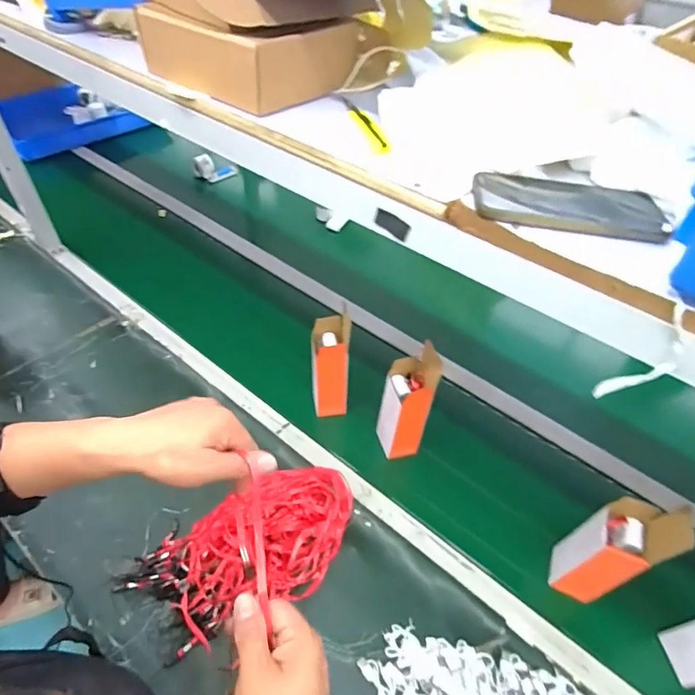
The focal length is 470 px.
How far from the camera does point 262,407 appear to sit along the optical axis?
3.035ft

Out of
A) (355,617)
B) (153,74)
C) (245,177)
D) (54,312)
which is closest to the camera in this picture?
(153,74)

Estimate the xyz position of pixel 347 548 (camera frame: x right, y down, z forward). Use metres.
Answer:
(0.000, 0.324, 0.743)

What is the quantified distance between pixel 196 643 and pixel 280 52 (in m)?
0.76

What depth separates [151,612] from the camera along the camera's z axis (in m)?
0.65

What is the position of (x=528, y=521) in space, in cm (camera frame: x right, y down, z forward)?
(30.7, 29.7, 79.6)

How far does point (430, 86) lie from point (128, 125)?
1.56m

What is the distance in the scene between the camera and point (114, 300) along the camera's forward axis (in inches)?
43.22

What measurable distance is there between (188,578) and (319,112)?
2.153ft

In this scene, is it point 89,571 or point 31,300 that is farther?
point 31,300

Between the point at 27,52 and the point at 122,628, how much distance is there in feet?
2.95

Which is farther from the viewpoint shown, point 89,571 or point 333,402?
point 333,402

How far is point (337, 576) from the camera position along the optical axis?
72.0 cm

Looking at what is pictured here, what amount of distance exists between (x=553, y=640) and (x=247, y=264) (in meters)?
1.06

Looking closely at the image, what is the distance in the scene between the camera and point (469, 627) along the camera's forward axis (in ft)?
2.15

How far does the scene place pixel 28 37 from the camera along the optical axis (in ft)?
2.38

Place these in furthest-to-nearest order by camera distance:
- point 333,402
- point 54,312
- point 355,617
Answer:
point 54,312 → point 333,402 → point 355,617

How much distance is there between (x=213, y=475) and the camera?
0.40 metres

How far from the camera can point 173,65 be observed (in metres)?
0.58

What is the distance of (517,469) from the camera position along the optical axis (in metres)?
0.86

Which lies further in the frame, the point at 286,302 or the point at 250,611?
the point at 286,302

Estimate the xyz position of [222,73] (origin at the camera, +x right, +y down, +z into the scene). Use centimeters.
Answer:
(-14.3, -31.0, 53.8)

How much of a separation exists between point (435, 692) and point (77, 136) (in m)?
1.94
